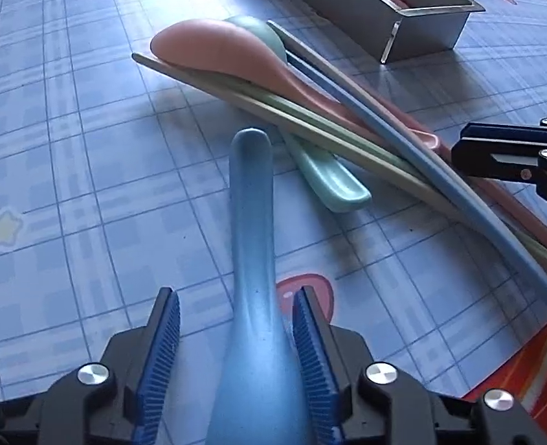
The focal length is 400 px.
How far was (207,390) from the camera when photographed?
0.385ft

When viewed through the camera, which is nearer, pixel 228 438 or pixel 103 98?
pixel 228 438

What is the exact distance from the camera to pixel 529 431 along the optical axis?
0.059 m

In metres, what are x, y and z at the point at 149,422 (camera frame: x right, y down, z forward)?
(-0.025, 0.043, 0.074)

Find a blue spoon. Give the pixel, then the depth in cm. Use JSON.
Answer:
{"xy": [256, 357], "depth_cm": 11.5}

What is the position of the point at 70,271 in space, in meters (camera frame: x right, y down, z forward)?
(-0.072, 0.018, 0.129)

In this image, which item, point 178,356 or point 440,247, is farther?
point 440,247

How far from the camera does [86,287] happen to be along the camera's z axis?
5.01 inches

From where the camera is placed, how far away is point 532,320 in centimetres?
14.7

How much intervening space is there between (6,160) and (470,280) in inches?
8.25

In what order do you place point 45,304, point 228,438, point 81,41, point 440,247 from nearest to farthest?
point 228,438
point 45,304
point 440,247
point 81,41

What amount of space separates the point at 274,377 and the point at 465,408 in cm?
5.5

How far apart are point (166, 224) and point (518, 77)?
28.2cm

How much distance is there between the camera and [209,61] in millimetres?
165

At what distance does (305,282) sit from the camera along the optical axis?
14.2 cm

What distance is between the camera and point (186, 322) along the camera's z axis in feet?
0.419

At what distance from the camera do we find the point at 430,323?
141mm

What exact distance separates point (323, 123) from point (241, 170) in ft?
0.142
